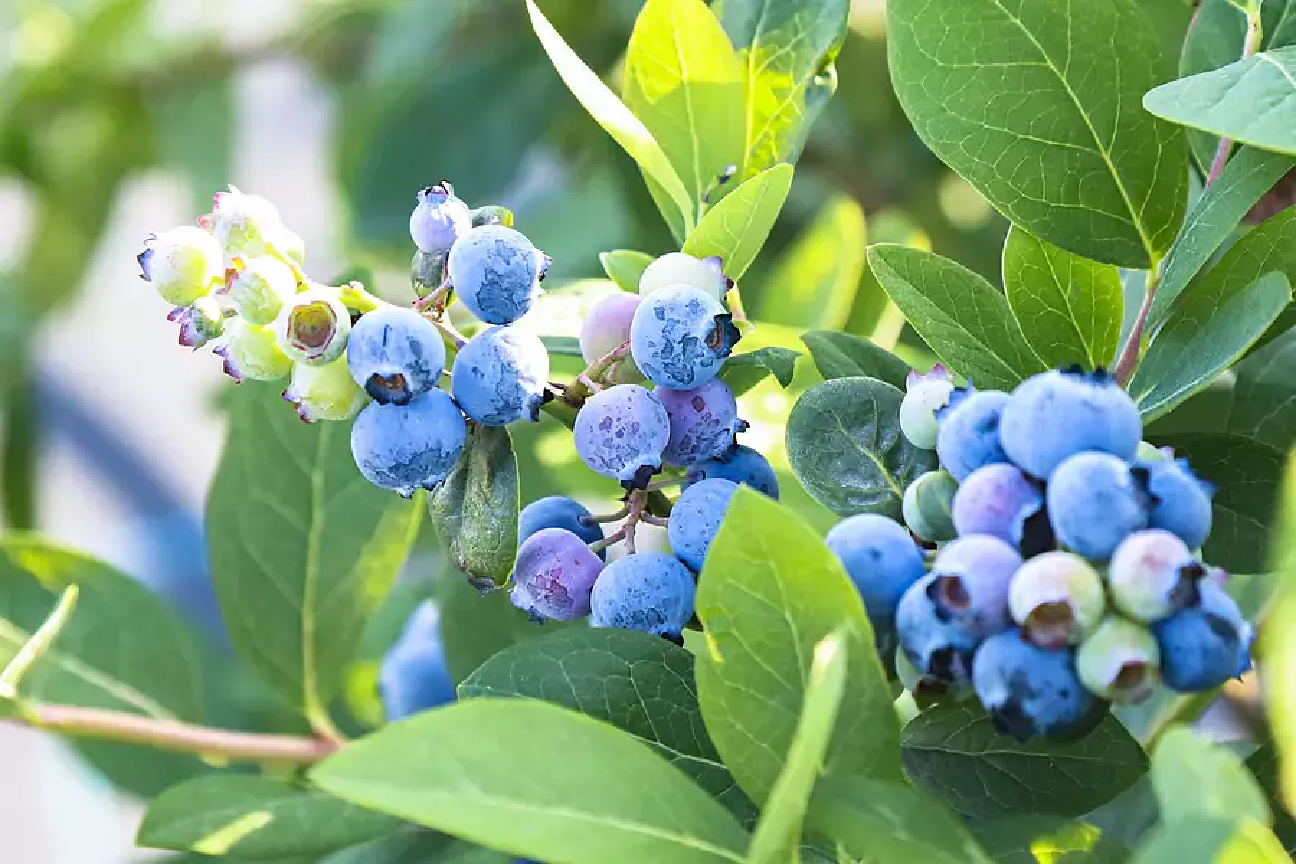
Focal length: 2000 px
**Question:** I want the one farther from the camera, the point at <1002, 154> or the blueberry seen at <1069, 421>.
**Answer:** The point at <1002, 154>

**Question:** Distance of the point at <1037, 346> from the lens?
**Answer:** 26.1 cm

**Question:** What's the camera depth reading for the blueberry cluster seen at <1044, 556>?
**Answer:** 20.4 cm

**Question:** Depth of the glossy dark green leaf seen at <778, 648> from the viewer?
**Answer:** 21.6 cm

